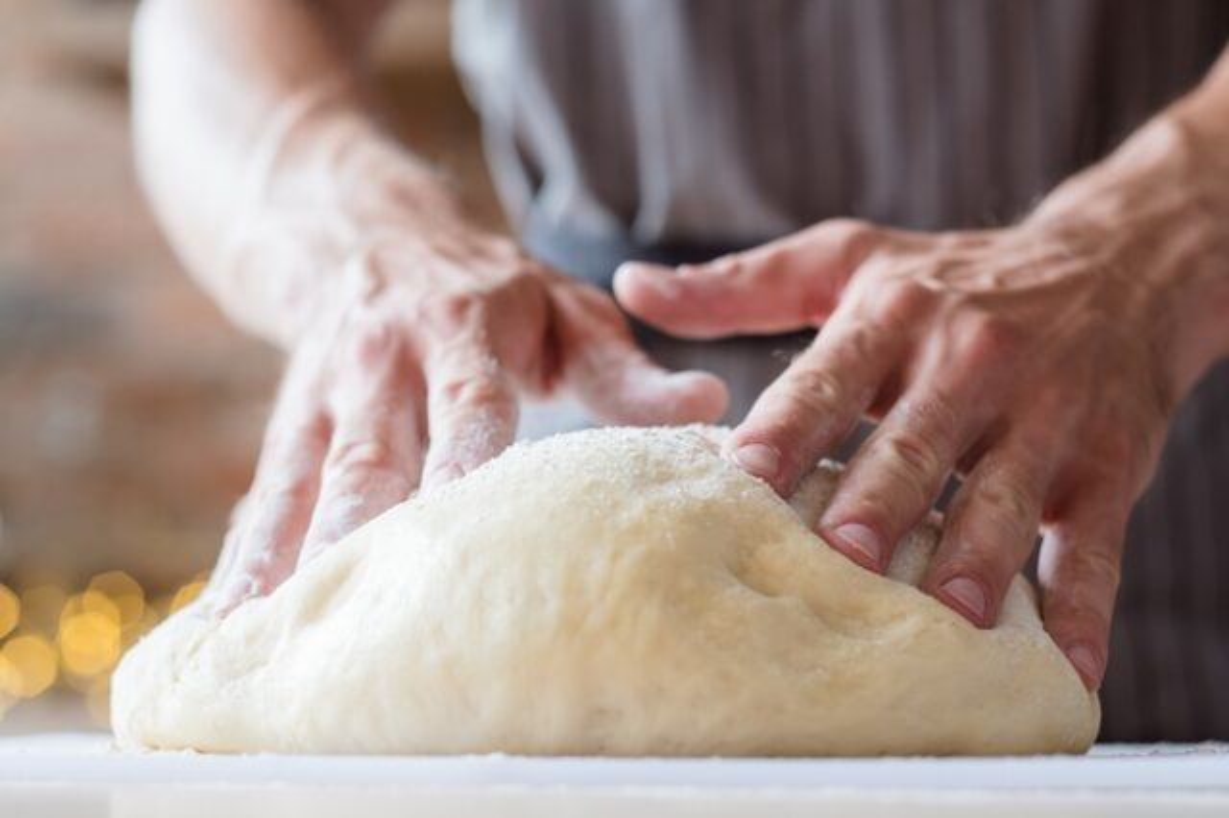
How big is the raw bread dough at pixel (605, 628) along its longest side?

10.2 inches.

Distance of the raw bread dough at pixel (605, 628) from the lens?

Around 30.3 inches.

